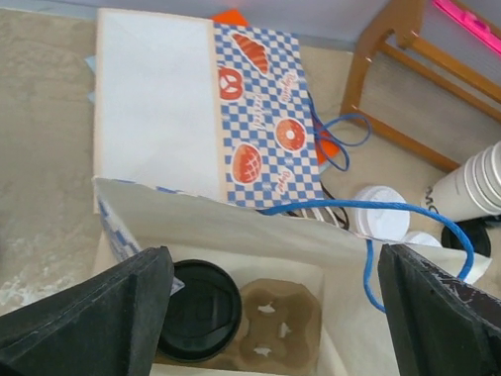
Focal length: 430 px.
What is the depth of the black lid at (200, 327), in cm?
36.5
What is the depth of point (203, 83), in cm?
55.8
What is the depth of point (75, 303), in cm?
9.1
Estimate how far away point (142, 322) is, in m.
0.118
